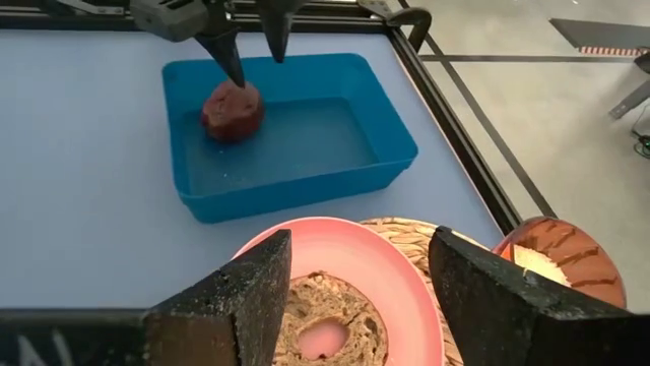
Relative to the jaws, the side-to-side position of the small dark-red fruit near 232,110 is 11.6 centimetres left.
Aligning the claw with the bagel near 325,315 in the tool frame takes 1.2 centimetres left and 14.2 centimetres down.
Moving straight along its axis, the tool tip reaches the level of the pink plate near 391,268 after 17.2 centimetres.
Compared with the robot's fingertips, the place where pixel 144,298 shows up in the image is lower.
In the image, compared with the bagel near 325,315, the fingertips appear higher.
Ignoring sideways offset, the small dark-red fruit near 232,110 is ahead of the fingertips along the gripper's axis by 27.2 centimetres.
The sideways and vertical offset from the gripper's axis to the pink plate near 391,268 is 5.2 centimetres right and 13.1 centimetres down.
